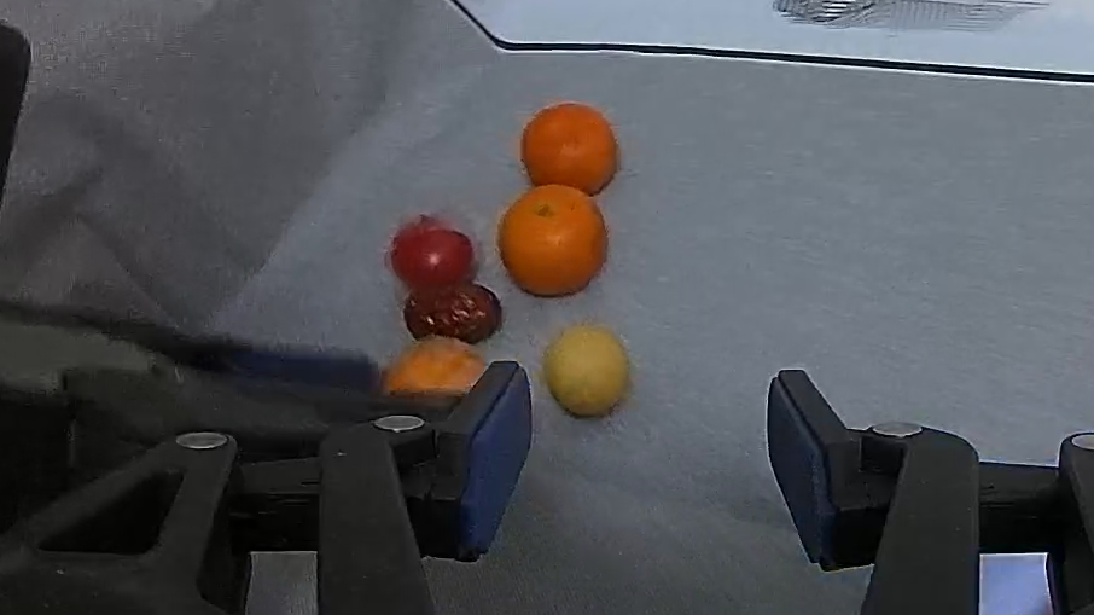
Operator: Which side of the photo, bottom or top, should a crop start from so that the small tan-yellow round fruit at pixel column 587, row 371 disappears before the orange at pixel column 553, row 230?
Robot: bottom
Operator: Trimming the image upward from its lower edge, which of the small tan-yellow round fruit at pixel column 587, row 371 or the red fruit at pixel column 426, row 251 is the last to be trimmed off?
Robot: the red fruit
